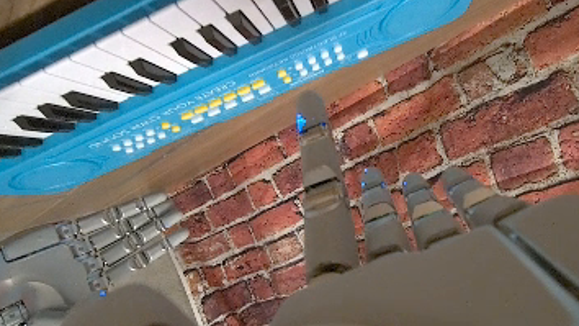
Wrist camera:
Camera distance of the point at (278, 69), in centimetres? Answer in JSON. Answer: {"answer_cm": 28.8}
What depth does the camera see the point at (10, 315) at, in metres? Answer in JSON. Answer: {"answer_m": 0.373}
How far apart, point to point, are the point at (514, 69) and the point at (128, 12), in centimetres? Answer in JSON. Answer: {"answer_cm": 50.9}
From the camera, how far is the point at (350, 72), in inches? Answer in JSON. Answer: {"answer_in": 22.2}
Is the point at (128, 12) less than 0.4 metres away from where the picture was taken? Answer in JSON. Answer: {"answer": true}
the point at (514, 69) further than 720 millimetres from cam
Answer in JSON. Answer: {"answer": false}
